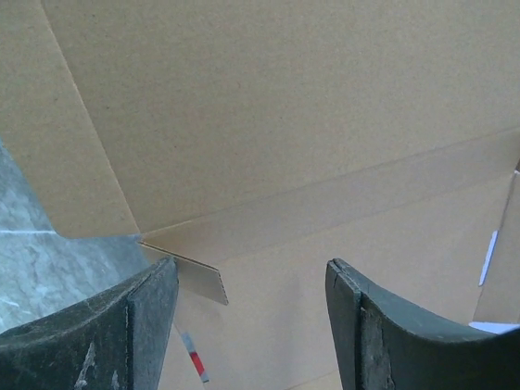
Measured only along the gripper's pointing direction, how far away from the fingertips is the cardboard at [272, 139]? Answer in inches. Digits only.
1.2
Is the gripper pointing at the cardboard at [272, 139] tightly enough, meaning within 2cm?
No.
